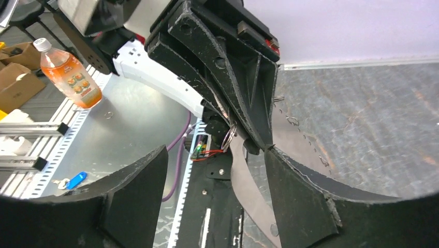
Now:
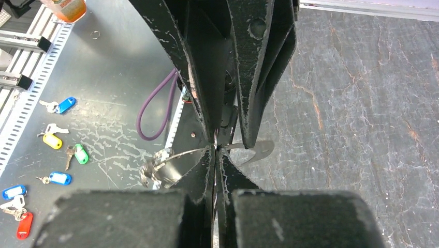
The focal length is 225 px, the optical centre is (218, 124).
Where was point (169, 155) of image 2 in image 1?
[181, 218]
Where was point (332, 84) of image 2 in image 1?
[331, 126]
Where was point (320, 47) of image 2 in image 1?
[311, 97]
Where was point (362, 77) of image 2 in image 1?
[357, 115]
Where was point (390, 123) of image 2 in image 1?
[401, 153]
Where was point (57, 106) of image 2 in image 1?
[68, 182]
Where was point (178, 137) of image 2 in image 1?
[189, 197]
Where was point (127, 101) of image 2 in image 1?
hidden
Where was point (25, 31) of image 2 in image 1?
[48, 120]
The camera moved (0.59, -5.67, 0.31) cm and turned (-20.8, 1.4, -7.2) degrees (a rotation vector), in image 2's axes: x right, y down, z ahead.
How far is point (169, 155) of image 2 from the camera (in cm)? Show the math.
Match in image 1: (181, 218)
Lens distortion: small
Corrected for the turn = (181, 218) rotated by (20.8, -1.4, 7.2) degrees = (172, 127)
Parallax in y = 127 − 155 = -28 px
Pixels from centre = 127 − 124 = 3 px
Depth = (focal length × move down − pixels from centre × move ahead) ÷ parallax = (225 × (-5.67) − 3 × 0.31) ÷ (-28) = (-1275.75 − 0.93) ÷ (-28) = -1276.68 ÷ (-28) = 45.6 cm
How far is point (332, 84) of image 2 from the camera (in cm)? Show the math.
Match in image 1: (331, 126)
Lens distortion: small
Corrected for the turn = (331, 126) rotated by (20.8, -1.4, 7.2) degrees = (334, 57)
Parallax in y = 57 − 84 = -27 px
Pixels from centre = 57 − 124 = -67 px
Depth = (focal length × move down − pixels from centre × move ahead) ÷ parallax = (225 × (-5.67) − (-67) × 0.31) ÷ (-27) = (-1275.75 − (-20.77)) ÷ (-27) = -1254.98 ÷ (-27) = 46.5 cm
